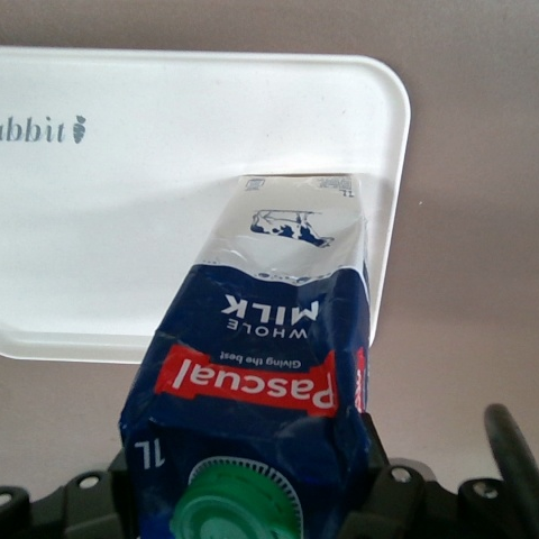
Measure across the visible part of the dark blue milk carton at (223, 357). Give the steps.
True size ~ 7.0 cm
Opposite edges: (145, 357), (366, 357)
Size in pixels = 366 - 145 = 221 px
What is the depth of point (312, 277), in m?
0.17
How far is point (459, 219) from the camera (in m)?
0.29
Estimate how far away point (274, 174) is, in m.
0.27
